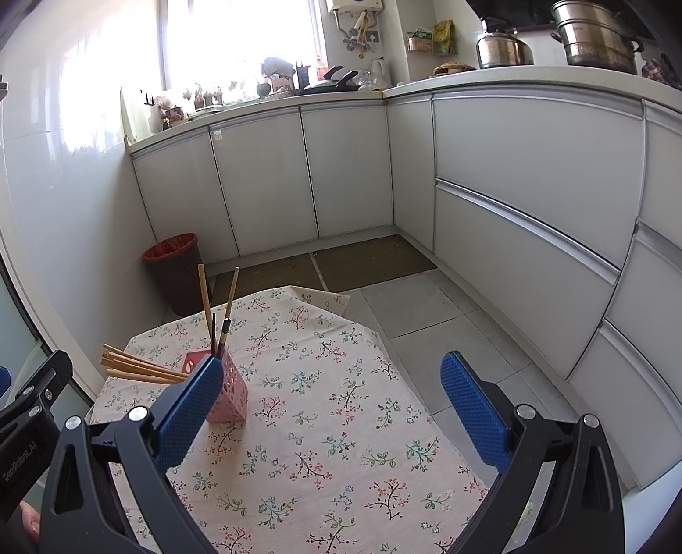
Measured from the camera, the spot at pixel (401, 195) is 4.0 feet away.
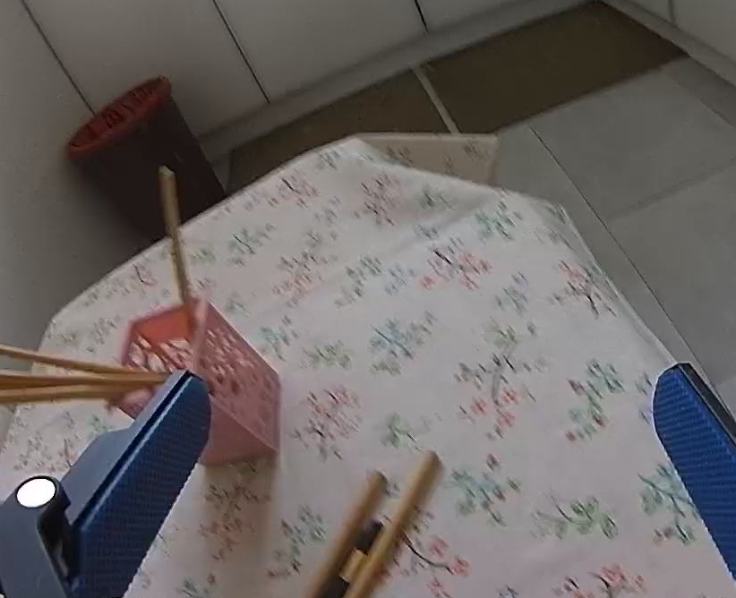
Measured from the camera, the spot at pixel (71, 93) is 3.6 feet away.
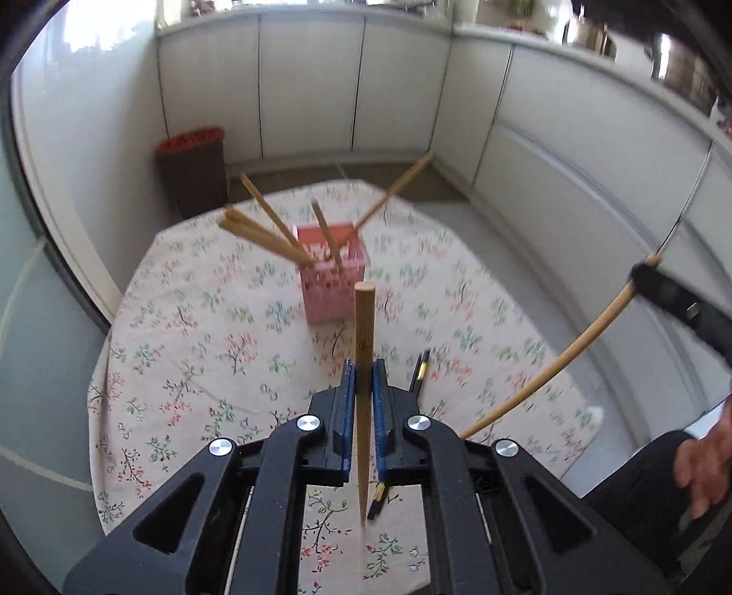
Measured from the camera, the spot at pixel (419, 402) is 1.0 feet away.
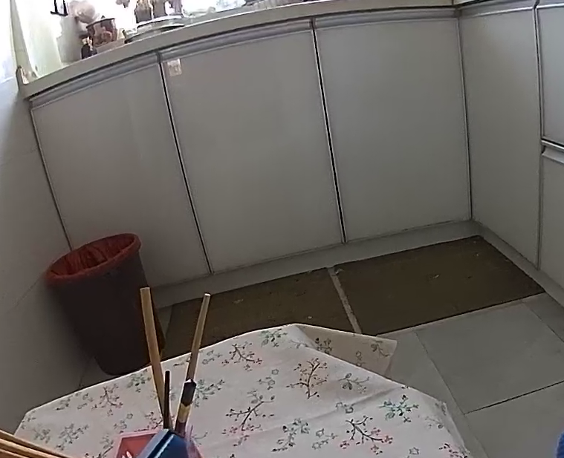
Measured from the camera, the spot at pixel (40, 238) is 3.6 feet away.
